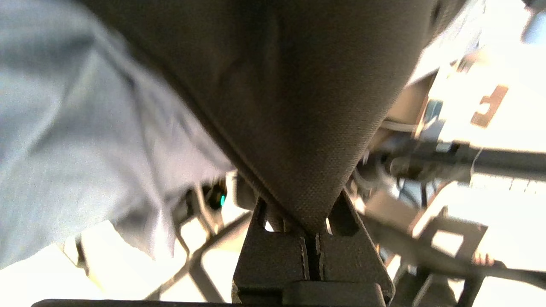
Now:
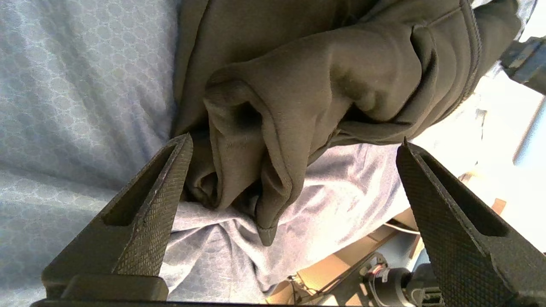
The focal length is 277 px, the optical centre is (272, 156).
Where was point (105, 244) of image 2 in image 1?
on the gripper
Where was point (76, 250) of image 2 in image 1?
on the gripper
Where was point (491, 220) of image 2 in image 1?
on the gripper
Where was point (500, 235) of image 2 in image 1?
on the gripper
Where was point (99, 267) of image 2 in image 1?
on the gripper
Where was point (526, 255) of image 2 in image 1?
on the gripper
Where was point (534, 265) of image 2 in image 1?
on the gripper
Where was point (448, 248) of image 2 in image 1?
on the gripper
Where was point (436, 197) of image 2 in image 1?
on the gripper
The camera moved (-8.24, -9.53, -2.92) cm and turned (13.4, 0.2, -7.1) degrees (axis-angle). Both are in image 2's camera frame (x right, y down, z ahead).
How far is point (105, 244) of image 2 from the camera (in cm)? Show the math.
Match in image 1: it moves with the camera, so can't triangulate
Depth ~ 6.9 cm
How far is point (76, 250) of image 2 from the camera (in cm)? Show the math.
Match in image 1: it moves with the camera, so can't triangulate
Depth ~ 6.7 cm
